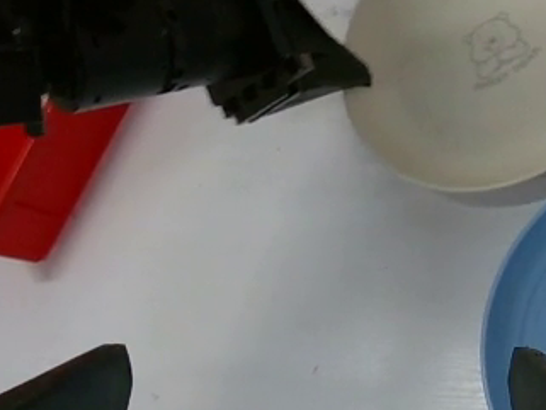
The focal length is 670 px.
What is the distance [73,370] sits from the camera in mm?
124

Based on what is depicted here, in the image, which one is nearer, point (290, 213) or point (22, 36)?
point (22, 36)

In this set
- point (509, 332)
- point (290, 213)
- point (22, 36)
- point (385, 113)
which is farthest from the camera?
point (290, 213)

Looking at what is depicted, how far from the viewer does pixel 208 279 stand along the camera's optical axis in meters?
0.54

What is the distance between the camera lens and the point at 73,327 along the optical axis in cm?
64.5

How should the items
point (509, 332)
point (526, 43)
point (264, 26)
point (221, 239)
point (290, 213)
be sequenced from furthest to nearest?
point (221, 239), point (290, 213), point (526, 43), point (264, 26), point (509, 332)

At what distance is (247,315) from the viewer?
497 mm

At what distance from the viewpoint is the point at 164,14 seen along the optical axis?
13.40 inches

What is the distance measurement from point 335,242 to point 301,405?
0.372 feet

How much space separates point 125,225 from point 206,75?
0.974 feet

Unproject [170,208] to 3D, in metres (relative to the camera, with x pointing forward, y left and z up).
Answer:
(0.596, 0.087, -0.004)

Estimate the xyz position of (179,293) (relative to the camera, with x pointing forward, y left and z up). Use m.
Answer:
(0.556, 0.076, -0.074)

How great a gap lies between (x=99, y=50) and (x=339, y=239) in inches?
8.23

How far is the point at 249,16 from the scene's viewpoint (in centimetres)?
37.4

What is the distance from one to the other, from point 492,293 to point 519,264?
22mm

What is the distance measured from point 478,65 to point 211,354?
283mm

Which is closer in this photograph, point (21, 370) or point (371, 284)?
point (371, 284)

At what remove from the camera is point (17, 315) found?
71.9 centimetres

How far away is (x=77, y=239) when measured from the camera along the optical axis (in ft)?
2.24

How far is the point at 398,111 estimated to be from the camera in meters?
0.45

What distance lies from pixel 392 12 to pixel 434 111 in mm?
87

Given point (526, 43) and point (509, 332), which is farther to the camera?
point (526, 43)

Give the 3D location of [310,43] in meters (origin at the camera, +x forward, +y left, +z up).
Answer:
(0.419, -0.024, 0.098)
